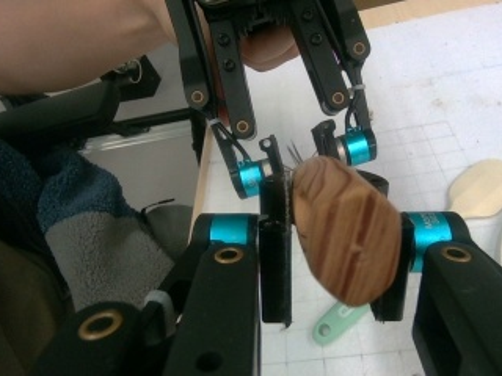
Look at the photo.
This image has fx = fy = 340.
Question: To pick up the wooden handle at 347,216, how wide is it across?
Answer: 2.1 centimetres

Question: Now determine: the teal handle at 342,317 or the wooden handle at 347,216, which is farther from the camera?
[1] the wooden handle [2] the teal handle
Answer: [2] the teal handle

